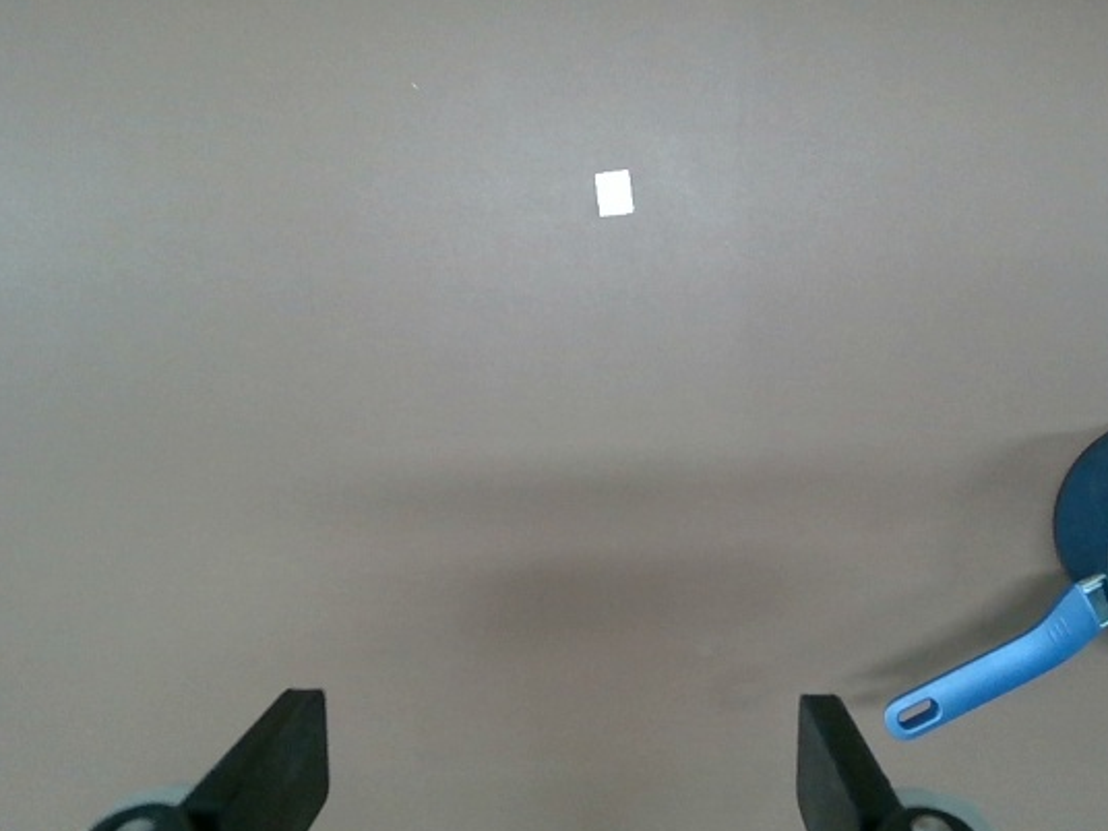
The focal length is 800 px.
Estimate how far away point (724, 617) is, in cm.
61.0
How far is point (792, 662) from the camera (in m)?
0.61
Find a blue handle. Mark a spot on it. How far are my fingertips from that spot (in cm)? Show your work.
Where the fingertips would meet: pixel (566, 708), depth ≈ 16.4 cm
Blue handle: pixel (1086, 612), depth ≈ 52.9 cm
Forward = object depth - fingertip depth = 52.9 - 16.4 = 36.5 cm
Right of the fingertips ≈ 32.3 cm
Down from the fingertips ≈ 7.5 cm
Distance = √(forward² + right² + down²) = √(36.5² + 32.3² + 7.5²) = 49.3 cm
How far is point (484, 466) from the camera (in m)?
0.60
